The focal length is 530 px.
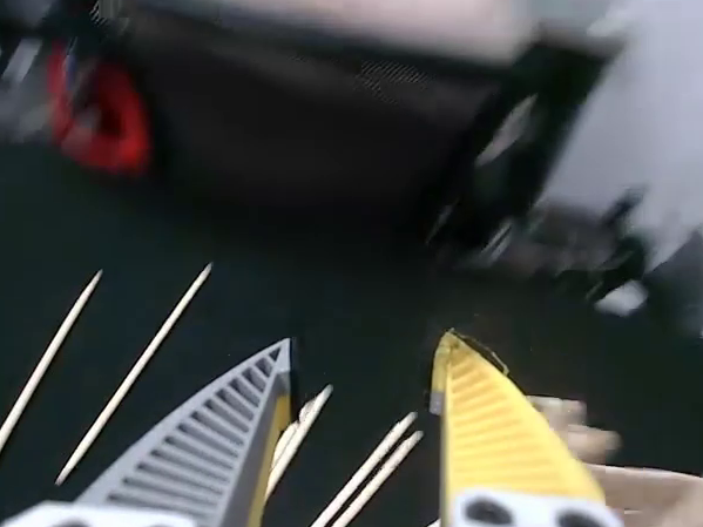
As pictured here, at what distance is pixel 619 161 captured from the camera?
1766 millimetres

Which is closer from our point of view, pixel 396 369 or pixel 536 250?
pixel 396 369

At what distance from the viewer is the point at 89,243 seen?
44.4cm

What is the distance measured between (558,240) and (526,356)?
1.390 meters

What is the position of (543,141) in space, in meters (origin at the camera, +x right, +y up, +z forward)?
(0.625, 0.398, 1.761)

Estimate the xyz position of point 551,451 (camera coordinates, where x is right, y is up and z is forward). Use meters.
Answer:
(0.033, -0.031, 0.092)

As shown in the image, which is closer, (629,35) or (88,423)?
(88,423)

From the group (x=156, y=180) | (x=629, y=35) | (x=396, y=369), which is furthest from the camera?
(x=629, y=35)

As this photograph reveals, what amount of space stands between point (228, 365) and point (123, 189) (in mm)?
223

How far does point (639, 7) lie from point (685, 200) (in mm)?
572

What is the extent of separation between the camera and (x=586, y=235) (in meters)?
1.779

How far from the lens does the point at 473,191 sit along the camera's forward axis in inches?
32.14

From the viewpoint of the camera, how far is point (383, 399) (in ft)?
1.291

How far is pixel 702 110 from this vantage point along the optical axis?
1.568 meters

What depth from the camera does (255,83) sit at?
518 millimetres

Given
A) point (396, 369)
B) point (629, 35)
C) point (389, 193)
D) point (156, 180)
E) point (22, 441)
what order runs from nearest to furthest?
point (22, 441) → point (396, 369) → point (156, 180) → point (389, 193) → point (629, 35)

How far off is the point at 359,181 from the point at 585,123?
140.9 cm

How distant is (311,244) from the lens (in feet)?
1.634

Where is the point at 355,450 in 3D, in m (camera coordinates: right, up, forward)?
(0.002, -0.125, 0.362)

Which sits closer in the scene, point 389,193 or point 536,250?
point 389,193

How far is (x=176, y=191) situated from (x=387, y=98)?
0.740 ft

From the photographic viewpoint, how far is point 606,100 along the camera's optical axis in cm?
170.1

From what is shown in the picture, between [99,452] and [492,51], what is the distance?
1.441 ft
